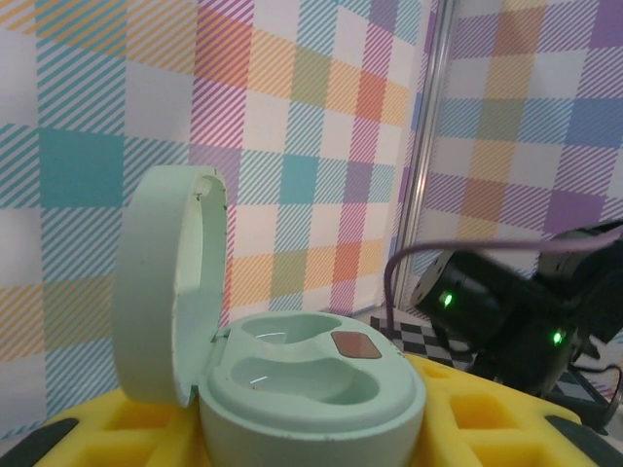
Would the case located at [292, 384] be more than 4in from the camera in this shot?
Nope
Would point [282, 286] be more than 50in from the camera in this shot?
Nope
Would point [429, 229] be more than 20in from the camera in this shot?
Yep
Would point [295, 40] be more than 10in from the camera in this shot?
Yep
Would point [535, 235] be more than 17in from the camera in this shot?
Yep
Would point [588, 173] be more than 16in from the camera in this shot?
Yep
